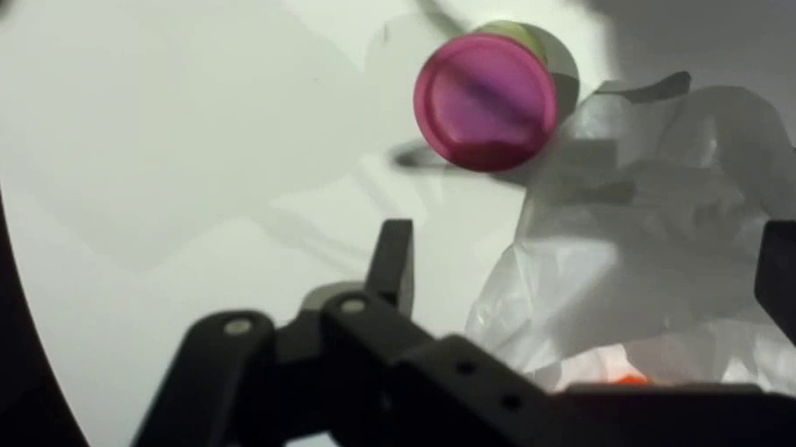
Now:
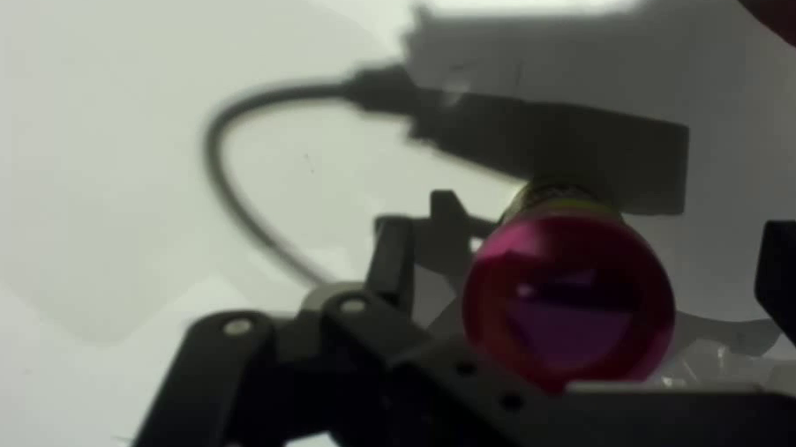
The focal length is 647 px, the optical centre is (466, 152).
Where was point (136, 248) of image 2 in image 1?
[241, 183]
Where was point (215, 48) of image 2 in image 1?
[231, 27]
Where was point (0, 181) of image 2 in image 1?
[143, 170]
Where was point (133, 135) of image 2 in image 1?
[207, 107]
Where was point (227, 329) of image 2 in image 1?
on the gripper
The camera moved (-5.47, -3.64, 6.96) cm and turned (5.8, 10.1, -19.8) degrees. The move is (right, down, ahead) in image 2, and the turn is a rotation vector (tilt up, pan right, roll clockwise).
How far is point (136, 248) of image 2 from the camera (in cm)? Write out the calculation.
Match in image 1: (241, 183)
Lens distortion: small
Corrected for the turn = (241, 183) rotated by (-5.8, -10.1, 19.8) degrees = (96, 147)
Parallax in y = 147 - 248 = -101 px
Pixels from centre = 147 - 152 = -5 px
Depth = (focal length * move down - pixels from centre * move ahead) / parallax = (647 * (-3.64) - (-5) * 6.96) / (-101) = (-2355.08 - (-34.8)) / (-101) = -2320.28 / (-101) = 23.0 cm
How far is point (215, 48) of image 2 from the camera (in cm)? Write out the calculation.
Match in image 1: (231, 27)
Lens distortion: small
Corrected for the turn = (231, 27) rotated by (-5.8, -10.1, 19.8) degrees = (151, -10)
Parallax in x = 151 - 215 = -64 px
Pixels from centre = 151 - 466 = -315 px
Depth = (focal length * move right - pixels from centre * move ahead) / parallax = (647 * (-5.47) - (-315) * 6.96) / (-64) = (-3539.09 - (-2192.4)) / (-64) = -1346.69 / (-64) = 21.0 cm
